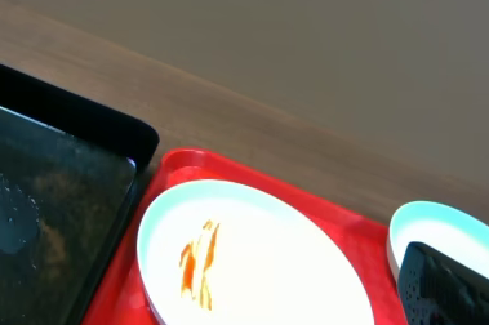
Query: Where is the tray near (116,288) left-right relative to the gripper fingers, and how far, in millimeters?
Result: left: 49 millimeters
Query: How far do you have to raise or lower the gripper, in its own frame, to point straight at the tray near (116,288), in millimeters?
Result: down: 147 millimeters
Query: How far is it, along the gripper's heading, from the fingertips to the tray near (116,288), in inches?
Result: 4.9 inches
